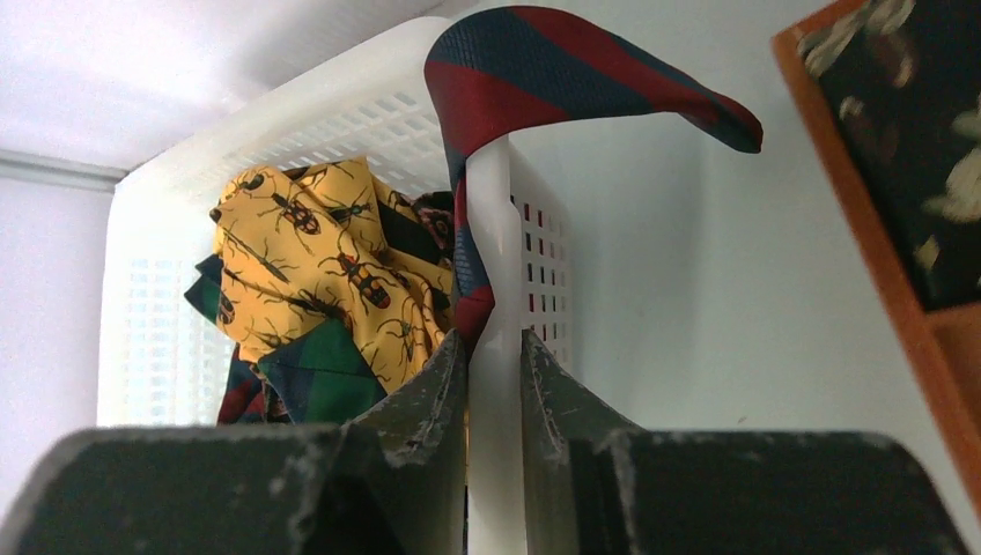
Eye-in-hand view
Left or right of the claw is the white plastic basket at pixel (352, 109)?

From what I can see, left.

How far does the hand need to go straight ahead to be even with the white plastic basket at pixel (352, 109)?

That'd be 93 millimeters.

